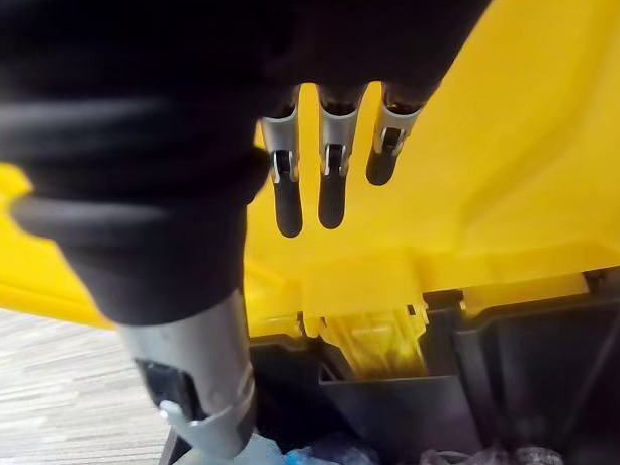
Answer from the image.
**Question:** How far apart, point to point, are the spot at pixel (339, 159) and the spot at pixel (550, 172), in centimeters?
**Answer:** Approximately 13.4 cm

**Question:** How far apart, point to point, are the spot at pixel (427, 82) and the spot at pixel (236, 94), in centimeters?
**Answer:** Approximately 6.0 cm

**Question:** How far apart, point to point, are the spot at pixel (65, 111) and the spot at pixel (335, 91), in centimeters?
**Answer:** Approximately 8.2 cm

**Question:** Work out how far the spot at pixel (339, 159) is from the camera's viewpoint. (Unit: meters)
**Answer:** Approximately 0.136 m

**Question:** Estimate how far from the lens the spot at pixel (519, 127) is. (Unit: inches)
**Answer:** Approximately 6.5 in

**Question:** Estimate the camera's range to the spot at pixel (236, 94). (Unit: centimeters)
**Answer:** Approximately 4.6 cm

